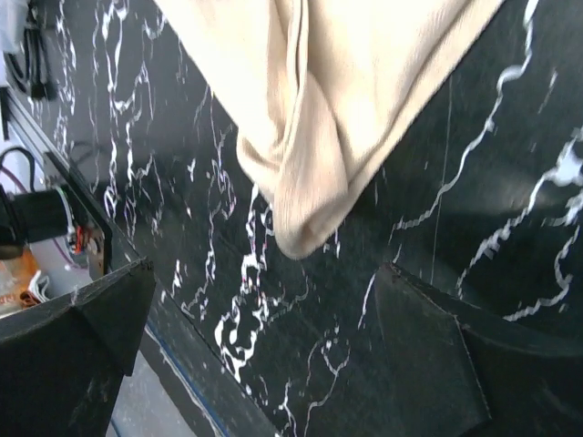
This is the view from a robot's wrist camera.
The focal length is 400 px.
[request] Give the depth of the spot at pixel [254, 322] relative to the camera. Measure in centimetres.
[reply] 27.0 centimetres
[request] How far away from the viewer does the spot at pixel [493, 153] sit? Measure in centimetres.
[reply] 14.3 centimetres
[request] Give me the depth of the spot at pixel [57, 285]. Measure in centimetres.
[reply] 65.6 centimetres
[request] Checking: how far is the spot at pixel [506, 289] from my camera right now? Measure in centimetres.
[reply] 15.0 centimetres
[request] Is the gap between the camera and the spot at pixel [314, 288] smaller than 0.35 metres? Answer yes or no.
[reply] yes
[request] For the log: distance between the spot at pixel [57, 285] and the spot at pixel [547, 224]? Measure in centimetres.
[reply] 71.9 centimetres
